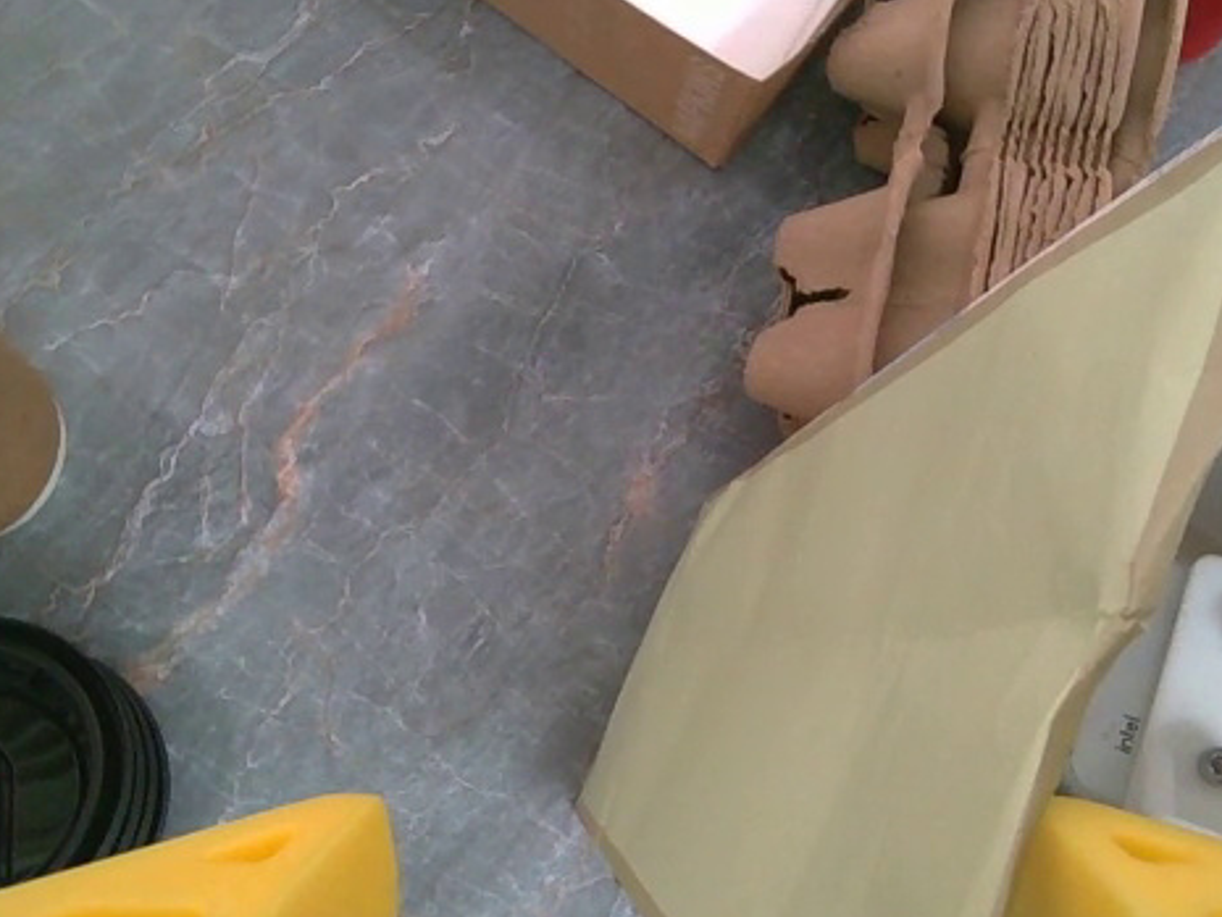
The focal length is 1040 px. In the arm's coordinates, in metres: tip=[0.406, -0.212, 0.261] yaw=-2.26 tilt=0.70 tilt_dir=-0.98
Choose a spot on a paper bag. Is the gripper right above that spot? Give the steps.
Paper bag: pixel (894, 613)
Going straight down, the gripper lands at: (529, 728)
Error right in the picture: about 0.034 m
Error up in the picture: about 0.023 m
Picture right, in the arm's axes = (cos(yaw), sin(yaw)) = (cos(-2.26), sin(-2.26)) = (-0.636, -0.772)
Picture up, in the arm's axes = (-sin(yaw), cos(yaw)) = (0.772, -0.636)
Move = error right * picture right + error up * picture up = 0.034 * (-0.636, -0.772) + 0.023 * (0.772, -0.636) = (-0.004, -0.041) m
New position = tip + move = (0.406, -0.212) + (-0.004, -0.041) = (0.402, -0.253) m
Distance to move = sqrt((-0.004)^2 + (-0.041)^2) = 0.041 m
Lined up (within 0.02 m)? 0.041 >= 0.02, so no
